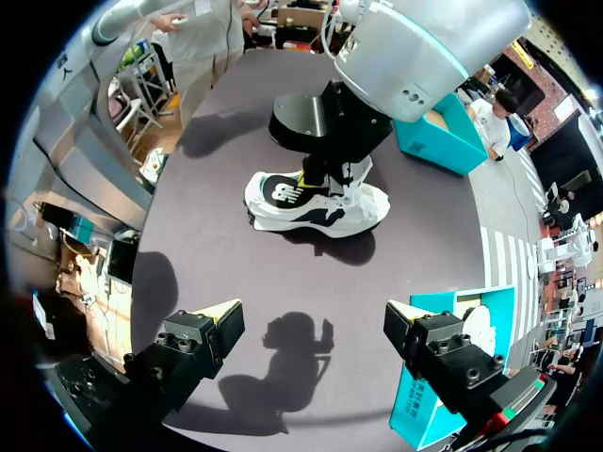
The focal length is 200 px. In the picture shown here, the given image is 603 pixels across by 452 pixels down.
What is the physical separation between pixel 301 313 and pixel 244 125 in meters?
0.486

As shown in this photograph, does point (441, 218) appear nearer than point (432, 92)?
No

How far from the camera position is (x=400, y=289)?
1.320 feet

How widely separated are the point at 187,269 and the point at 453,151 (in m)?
0.764

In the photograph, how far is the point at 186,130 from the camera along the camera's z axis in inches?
17.00

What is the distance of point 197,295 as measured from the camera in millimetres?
330

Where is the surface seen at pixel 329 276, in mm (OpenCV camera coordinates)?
(29, 89, 386)

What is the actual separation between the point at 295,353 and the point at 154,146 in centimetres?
189.4

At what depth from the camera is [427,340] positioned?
6.7 cm

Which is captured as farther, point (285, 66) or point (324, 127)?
point (285, 66)

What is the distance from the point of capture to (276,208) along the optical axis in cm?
32.4

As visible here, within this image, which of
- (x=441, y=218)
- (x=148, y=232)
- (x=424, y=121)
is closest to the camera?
(x=148, y=232)

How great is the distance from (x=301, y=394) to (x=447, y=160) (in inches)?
29.49

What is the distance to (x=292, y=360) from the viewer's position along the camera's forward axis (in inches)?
12.85

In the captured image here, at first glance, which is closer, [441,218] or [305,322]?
[305,322]

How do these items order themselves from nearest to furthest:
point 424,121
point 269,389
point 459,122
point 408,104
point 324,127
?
point 408,104, point 324,127, point 269,389, point 424,121, point 459,122

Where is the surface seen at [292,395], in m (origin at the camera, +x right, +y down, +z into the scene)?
(-0.045, 0.333, 0.301)

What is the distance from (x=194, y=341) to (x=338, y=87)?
0.214 meters

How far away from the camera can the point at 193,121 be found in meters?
0.445

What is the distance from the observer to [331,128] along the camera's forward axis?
163 millimetres

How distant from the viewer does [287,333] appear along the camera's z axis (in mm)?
341

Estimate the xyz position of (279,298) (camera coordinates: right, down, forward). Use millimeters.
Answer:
(-67, 128, 358)

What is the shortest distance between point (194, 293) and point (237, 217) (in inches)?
7.21
